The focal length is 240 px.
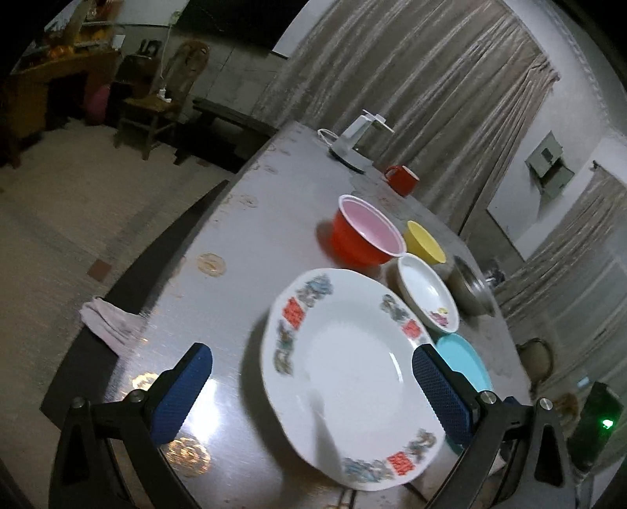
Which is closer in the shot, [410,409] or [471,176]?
[410,409]

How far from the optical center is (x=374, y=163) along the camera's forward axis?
1.820 meters

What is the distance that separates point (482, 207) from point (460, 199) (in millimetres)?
246

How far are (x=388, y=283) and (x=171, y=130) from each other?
7.265ft

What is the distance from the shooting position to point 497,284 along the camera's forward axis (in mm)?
2243

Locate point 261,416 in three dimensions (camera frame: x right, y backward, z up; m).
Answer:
(-0.035, -0.145, -0.100)

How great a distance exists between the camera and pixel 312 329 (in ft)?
0.638

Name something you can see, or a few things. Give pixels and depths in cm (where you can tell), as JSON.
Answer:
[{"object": "small white floral dish", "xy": [427, 292], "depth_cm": 39.1}, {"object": "turquoise plate", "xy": [464, 362], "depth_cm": 32.7}, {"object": "yellow bowl", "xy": [425, 243]}, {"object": "red bowl", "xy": [365, 235]}, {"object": "steel bowl", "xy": [472, 294]}, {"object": "crumpled cloth", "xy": [112, 321]}]

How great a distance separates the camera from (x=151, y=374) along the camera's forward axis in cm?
12.1

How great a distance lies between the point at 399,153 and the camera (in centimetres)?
171.6

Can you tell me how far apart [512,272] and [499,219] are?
0.691 metres

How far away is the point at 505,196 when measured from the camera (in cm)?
193.6

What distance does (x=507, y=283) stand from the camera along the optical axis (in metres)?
2.066

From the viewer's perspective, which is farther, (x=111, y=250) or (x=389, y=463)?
(x=111, y=250)

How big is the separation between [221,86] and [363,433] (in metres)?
2.222

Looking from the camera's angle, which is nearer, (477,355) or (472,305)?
(477,355)

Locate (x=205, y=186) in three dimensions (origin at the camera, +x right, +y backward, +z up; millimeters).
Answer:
(-770, -1551, 620)

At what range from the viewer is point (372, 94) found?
1408 mm
